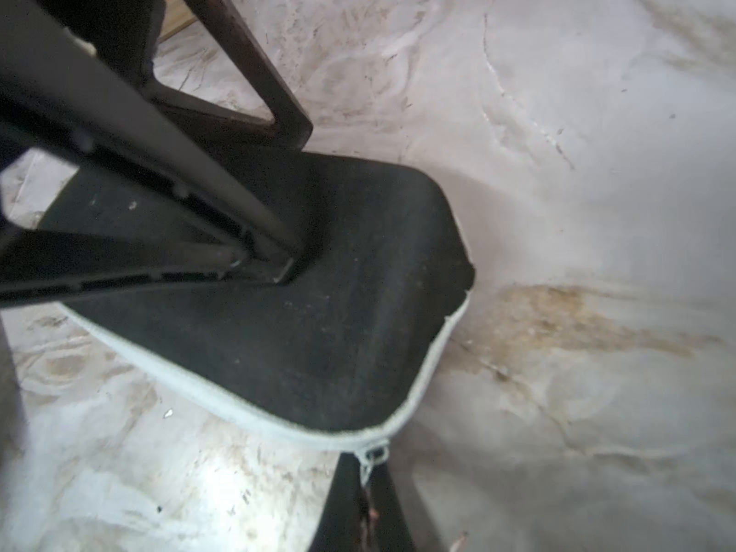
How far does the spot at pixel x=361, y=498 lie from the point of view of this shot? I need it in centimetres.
The camera is 6.9 cm from the spot at pixel x=361, y=498.
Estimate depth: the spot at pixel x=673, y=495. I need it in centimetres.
The spot at pixel x=673, y=495 sits about 7.8 cm away.
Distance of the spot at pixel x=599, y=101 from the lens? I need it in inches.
Roughly 4.9 in from the viewpoint.
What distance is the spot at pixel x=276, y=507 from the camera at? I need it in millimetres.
About 100 mm from the camera.
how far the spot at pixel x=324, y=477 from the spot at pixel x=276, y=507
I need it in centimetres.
Looks like 1.9 cm.
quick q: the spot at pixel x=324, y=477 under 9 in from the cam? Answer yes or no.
yes
